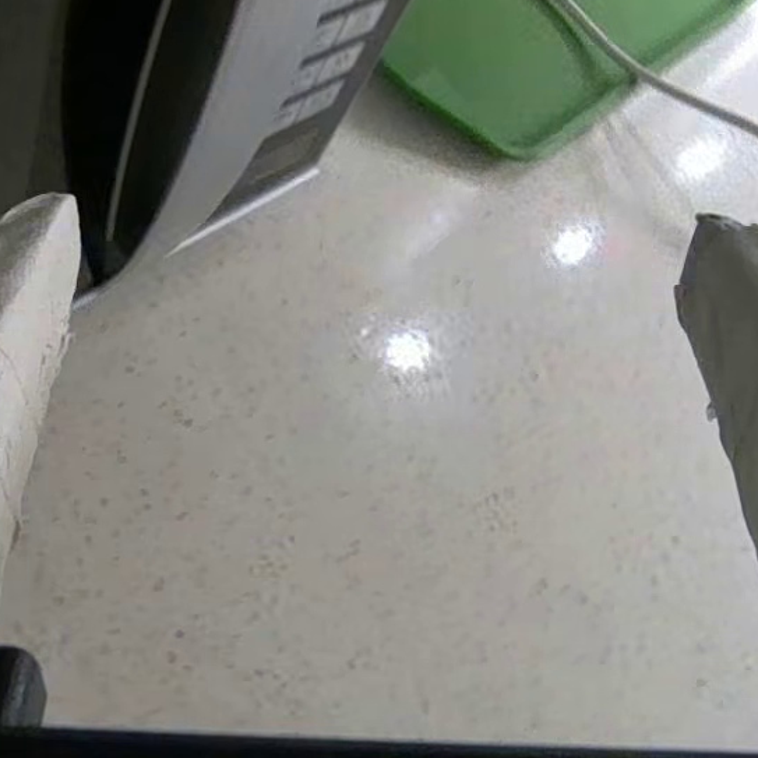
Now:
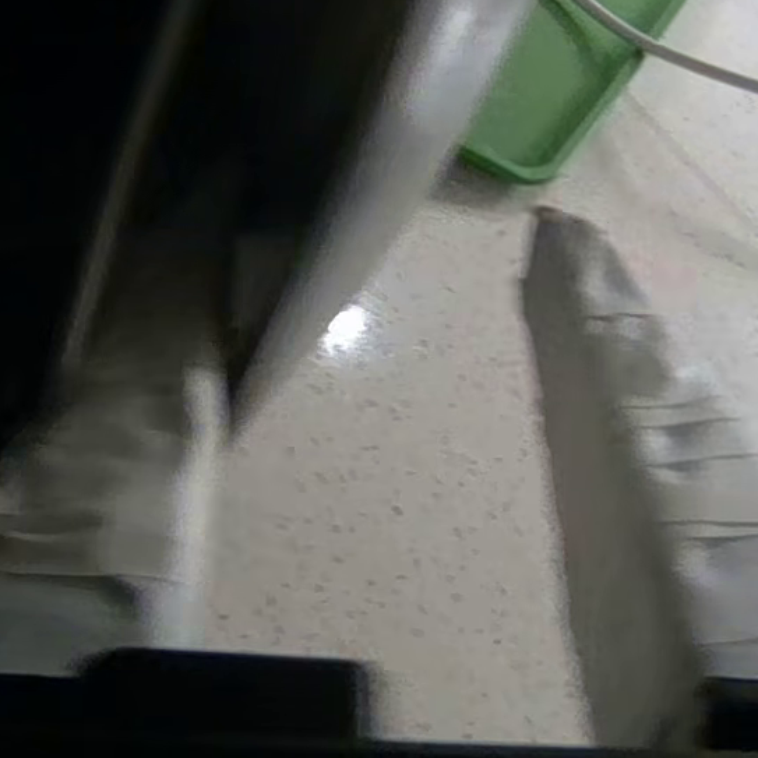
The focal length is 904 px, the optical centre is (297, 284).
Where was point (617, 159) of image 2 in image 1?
[600, 160]
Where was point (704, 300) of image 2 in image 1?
[643, 269]
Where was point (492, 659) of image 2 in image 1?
[408, 453]
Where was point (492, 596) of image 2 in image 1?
[417, 417]
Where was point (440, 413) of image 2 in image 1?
[406, 296]
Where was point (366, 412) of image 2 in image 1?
[351, 283]
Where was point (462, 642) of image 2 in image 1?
[389, 437]
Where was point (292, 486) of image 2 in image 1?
[289, 315]
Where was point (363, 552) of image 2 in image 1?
[330, 366]
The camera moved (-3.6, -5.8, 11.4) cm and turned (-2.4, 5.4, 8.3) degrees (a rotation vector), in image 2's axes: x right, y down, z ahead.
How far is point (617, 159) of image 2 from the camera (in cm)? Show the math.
Match in image 1: (600, 160)
Lens distortion: small
Corrected for the turn = (600, 160) rotated by (2.4, -5.4, -8.3) degrees = (487, 89)
Shift in x = 487 − 617 = -130 px
Pixels from centre = 487 − 297 = 190 px
Depth = (focal length × move right − pixels from centre × move ahead) / shift = (904 × (-3.6) − 190 × 11.4) / (-130) = (-3254.4 − 2166) / (-130) = -5420.4 / (-130) = 41.7 cm
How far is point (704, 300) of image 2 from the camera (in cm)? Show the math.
Match in image 1: (643, 269)
Lens distortion: small
Corrected for the turn = (643, 269) rotated by (2.4, -5.4, -8.3) degrees = (541, 190)
Shift in x = 541 − 704 = -163 px
Pixels from centre = 541 − 297 = 244 px
Depth = (focal length × move right − pixels from centre × move ahead) / shift = (904 × (-3.6) − 244 × 11.4) / (-163) = (-3254.4 − 2781.6) / (-163) = -6036 / (-163) = 37.0 cm
